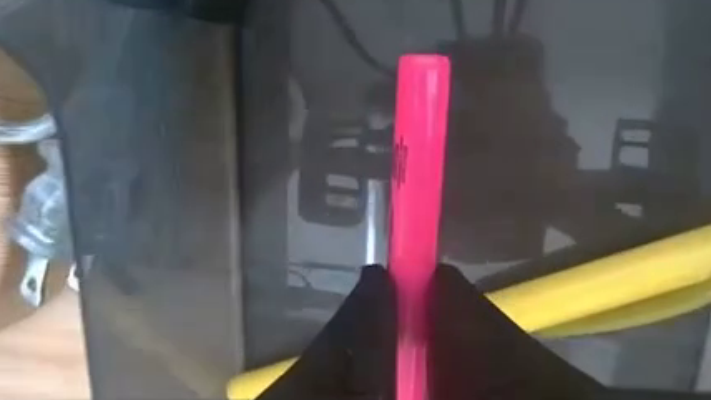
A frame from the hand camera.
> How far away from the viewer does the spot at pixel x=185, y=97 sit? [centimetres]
Measured from the camera, the spot at pixel x=185, y=97 is 12.6 cm away.
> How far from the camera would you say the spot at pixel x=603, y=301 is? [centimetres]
The spot at pixel x=603, y=301 has a depth from the camera of 12.3 cm.
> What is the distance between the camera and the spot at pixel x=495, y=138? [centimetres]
Relative to the camera, the spot at pixel x=495, y=138 sits at a depth of 13.1 cm.
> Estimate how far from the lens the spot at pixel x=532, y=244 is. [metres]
The camera sees the spot at pixel x=532, y=244 at a depth of 0.135 m.
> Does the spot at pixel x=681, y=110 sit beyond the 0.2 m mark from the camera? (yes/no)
No.
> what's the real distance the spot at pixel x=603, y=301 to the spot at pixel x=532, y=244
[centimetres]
Measured point to point, the spot at pixel x=603, y=301 and the spot at pixel x=532, y=244 are 2.1 cm apart.
